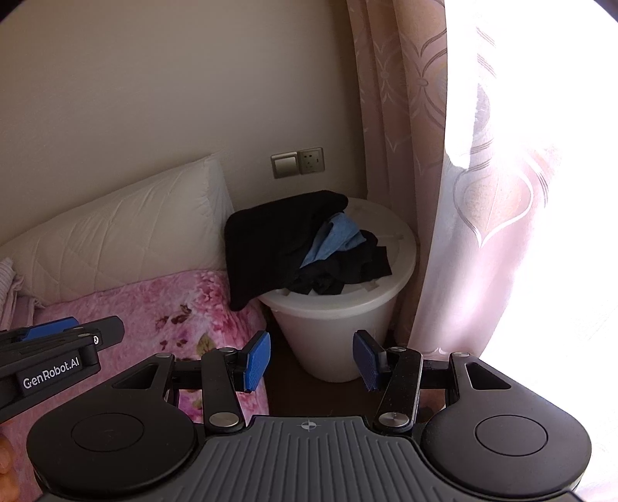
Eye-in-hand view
**Question:** quick q: the spot at pixel 167,178 under 60 in from the cam? Reply YES or NO.
**Answer:** YES

**Question:** quick q: the spot at pixel 166,42 under 14 in from the cam? Reply YES or NO.
**Answer:** NO

**Question:** quick q: the spot at pixel 97,91 under 20 in from the cam? Reply YES or NO.
**Answer:** NO

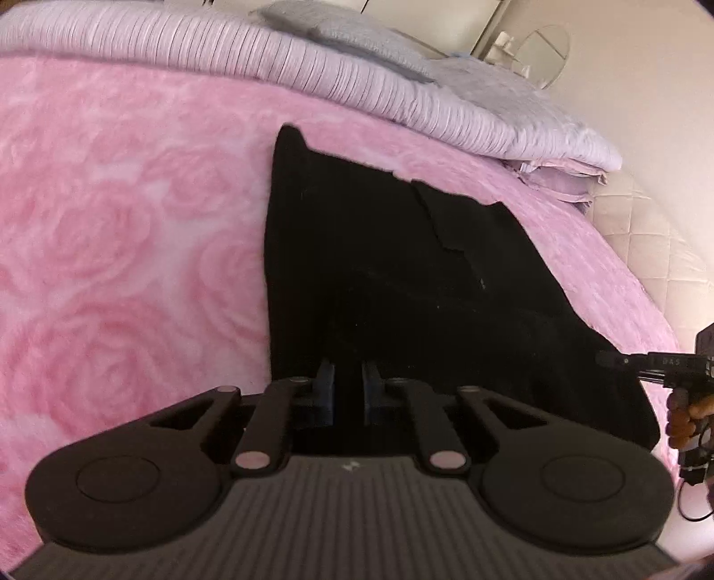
**Question:** quick q: the spot at pixel 554,254 under 10 in from the cam? Reply YES or NO.
**Answer:** NO

**Question:** quick q: the spot at pixel 588,435 under 5 in from the cam? Reply YES or NO.
**Answer:** YES

**Question:** quick q: the spot at pixel 450,179 under 13 in from the cam? Reply YES or NO.
**Answer:** NO

